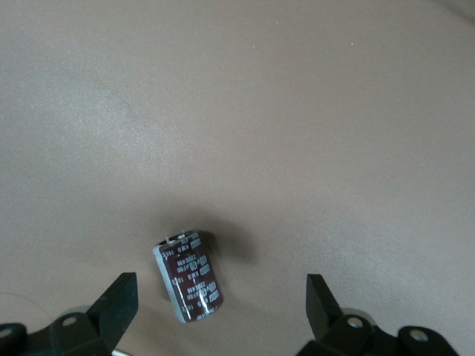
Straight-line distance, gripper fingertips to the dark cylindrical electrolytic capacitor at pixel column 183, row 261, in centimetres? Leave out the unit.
3
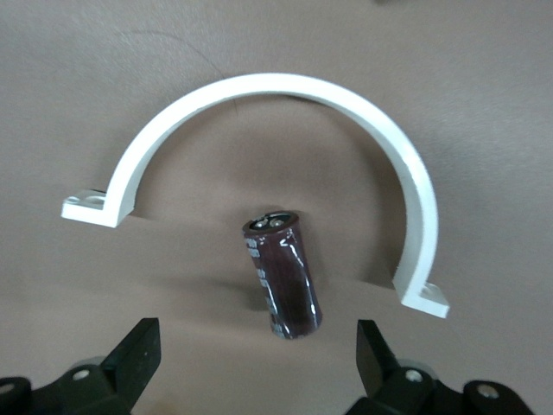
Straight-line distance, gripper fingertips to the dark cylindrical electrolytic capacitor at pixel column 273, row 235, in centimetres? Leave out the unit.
5
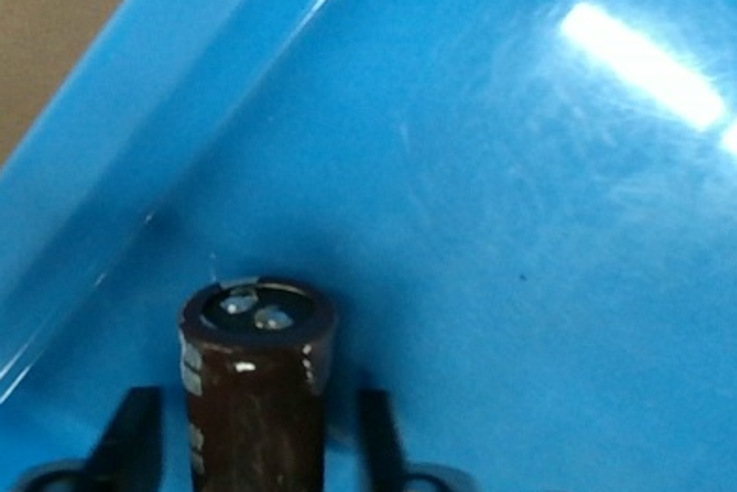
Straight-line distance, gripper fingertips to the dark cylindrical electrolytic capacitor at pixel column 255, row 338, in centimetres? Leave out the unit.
5
